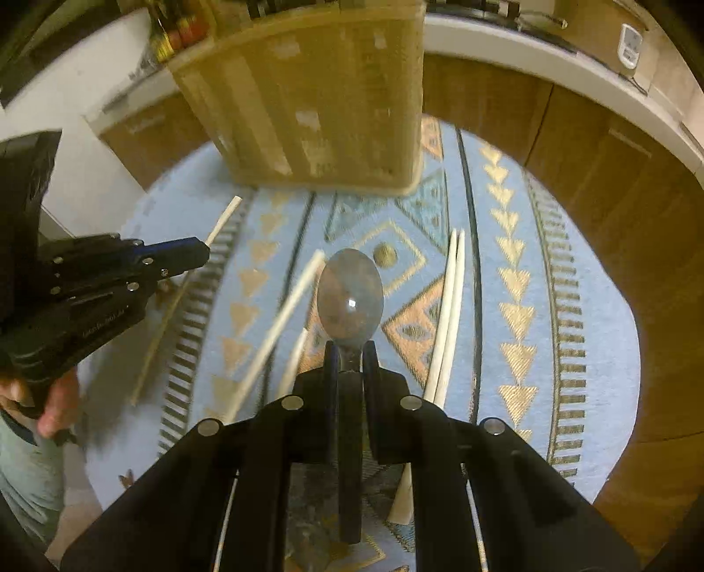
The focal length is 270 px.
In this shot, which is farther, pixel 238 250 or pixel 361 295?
pixel 238 250

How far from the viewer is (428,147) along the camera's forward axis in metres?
0.23

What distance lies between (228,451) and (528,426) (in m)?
0.17

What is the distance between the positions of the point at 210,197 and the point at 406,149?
0.20 metres

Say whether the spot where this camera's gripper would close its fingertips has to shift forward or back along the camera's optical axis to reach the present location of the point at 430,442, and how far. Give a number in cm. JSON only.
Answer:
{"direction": "back", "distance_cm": 6.7}

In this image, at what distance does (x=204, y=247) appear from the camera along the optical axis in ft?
0.56

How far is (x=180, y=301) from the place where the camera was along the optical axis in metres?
0.20

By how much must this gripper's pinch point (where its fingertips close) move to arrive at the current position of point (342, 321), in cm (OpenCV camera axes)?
(-0.6, -1.9, 0.5)

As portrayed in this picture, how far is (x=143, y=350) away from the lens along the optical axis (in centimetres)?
18.7

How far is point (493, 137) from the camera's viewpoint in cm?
36.5

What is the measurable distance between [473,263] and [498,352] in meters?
0.07

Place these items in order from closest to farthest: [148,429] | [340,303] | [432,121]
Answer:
[340,303] < [148,429] < [432,121]

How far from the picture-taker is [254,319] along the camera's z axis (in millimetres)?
184

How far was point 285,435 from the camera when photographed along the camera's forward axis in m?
0.07

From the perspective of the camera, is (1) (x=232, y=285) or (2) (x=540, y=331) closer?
(2) (x=540, y=331)

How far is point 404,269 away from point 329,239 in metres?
0.06

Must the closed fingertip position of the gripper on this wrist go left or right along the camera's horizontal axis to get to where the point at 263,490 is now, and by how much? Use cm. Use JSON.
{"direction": "left", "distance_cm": 2.1}

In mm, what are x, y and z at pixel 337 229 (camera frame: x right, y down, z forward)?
(-10, -44, 205)

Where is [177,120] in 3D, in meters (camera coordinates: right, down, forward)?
(-0.358, -0.343, 0.396)

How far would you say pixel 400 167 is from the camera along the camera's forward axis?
0.19 metres

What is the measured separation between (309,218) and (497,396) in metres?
0.19

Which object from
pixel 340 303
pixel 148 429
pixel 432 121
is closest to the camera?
pixel 340 303

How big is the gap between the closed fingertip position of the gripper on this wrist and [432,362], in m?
0.06

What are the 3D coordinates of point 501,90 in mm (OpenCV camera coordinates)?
(225, -293, 279)

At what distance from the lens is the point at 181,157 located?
497 millimetres

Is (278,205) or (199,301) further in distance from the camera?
(278,205)

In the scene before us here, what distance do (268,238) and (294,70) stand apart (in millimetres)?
132
